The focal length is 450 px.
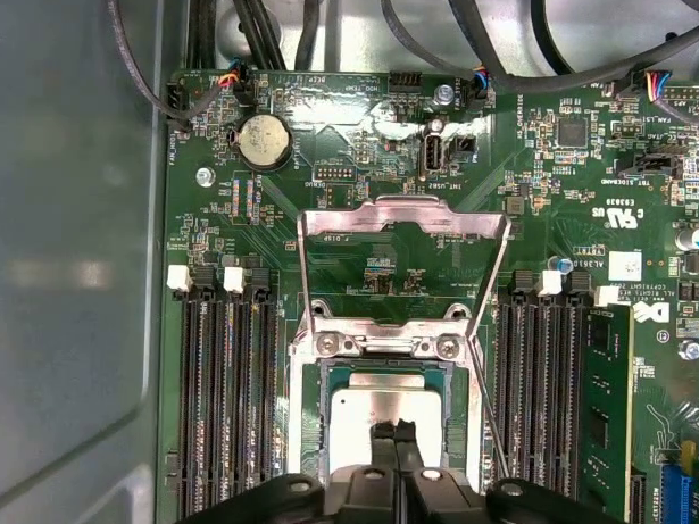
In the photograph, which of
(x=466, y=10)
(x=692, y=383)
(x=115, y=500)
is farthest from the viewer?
(x=692, y=383)

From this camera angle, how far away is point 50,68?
0.12 meters

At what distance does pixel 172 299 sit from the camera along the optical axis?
0.18 metres

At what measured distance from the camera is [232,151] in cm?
17.9

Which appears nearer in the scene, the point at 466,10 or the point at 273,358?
the point at 466,10

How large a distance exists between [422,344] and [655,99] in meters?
0.12

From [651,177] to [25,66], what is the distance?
0.694ft

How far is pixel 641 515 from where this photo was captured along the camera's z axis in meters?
0.17

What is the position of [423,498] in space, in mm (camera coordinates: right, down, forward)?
(17, 54, 102)

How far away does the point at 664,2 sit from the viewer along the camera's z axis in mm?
194

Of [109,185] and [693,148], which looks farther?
[693,148]

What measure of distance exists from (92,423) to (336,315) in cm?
9.0

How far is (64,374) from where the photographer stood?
0.12 metres

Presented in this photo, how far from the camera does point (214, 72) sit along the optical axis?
182 mm

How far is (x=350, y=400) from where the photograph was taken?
0.555 feet

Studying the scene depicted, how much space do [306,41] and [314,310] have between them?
4.56 inches

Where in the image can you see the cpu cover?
(402, 216)

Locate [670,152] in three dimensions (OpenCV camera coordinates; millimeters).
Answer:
(128, -43, 178)
